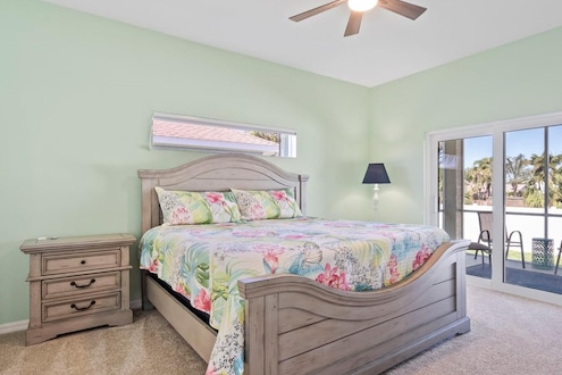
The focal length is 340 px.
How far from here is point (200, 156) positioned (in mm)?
3663

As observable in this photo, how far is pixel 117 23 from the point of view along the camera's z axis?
3.24 meters

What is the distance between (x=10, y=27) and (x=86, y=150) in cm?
107

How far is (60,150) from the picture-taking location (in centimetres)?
298

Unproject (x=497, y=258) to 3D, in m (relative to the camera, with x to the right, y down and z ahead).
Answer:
(2.42, 0.79, 3.61)

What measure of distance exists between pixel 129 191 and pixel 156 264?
92 cm

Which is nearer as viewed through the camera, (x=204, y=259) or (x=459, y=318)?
(x=204, y=259)

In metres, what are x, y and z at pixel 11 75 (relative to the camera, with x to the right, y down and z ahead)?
(-2.14, -0.89, 2.82)

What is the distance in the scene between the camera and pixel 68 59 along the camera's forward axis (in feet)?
9.90

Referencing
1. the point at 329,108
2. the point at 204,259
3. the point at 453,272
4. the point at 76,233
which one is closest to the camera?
the point at 204,259

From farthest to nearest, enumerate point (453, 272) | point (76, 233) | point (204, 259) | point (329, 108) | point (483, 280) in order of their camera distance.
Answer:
point (329, 108)
point (483, 280)
point (76, 233)
point (453, 272)
point (204, 259)

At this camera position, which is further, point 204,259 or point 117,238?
point 117,238

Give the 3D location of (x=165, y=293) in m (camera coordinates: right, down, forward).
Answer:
(-0.86, 0.80, 2.57)

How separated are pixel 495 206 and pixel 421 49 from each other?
76.0 inches

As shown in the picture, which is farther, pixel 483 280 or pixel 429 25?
pixel 483 280

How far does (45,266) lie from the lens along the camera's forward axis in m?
2.53

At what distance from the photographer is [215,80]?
12.3ft

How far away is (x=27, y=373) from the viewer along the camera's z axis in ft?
6.91

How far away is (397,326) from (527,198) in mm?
2393

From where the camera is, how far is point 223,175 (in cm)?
366

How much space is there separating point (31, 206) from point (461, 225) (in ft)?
14.5

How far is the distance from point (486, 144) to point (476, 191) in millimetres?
550

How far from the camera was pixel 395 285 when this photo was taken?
2110 mm
